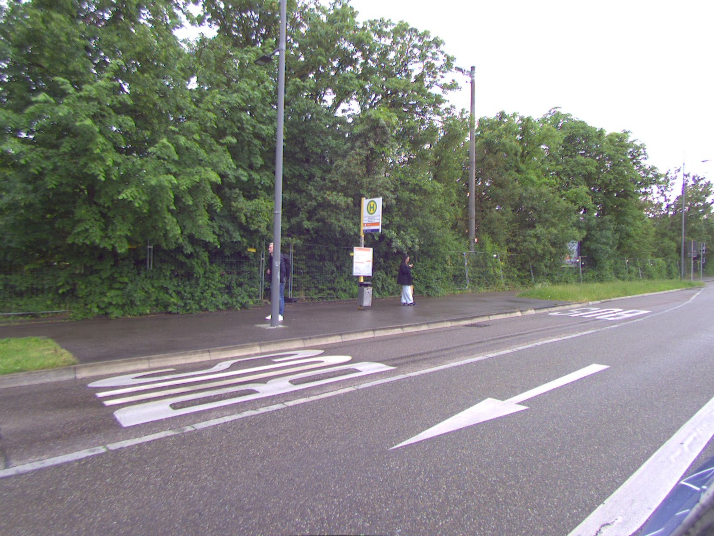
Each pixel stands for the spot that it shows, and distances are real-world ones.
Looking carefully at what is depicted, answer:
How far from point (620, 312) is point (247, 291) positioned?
12.4 m

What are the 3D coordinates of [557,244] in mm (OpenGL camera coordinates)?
(13031, 1495, -29455)

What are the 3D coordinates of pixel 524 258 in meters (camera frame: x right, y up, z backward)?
(9.81, 0.52, -26.50)

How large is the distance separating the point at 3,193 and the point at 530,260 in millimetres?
24702

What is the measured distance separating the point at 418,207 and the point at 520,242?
997 centimetres

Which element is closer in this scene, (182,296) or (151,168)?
(151,168)

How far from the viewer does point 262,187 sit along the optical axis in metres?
15.7

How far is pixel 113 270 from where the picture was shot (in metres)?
11.1

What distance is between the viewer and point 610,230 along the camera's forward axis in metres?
32.6

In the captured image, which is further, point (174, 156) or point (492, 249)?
point (492, 249)

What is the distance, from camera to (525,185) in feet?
91.1

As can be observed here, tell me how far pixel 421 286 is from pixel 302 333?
1088cm

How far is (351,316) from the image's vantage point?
1186 cm

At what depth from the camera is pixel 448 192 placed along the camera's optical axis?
2193 cm

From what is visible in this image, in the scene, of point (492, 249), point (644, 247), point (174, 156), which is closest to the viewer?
point (174, 156)

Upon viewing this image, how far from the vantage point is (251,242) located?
44.7ft

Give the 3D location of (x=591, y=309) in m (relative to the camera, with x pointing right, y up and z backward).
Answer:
(8.43, -1.44, -16.36)

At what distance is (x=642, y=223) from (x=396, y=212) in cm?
3205

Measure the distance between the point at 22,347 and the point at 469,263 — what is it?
19.2m

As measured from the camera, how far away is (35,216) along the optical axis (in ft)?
36.7

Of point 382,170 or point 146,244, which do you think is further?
point 382,170

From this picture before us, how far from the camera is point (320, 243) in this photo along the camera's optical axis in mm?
19002

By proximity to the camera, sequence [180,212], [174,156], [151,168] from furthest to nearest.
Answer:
[180,212], [174,156], [151,168]
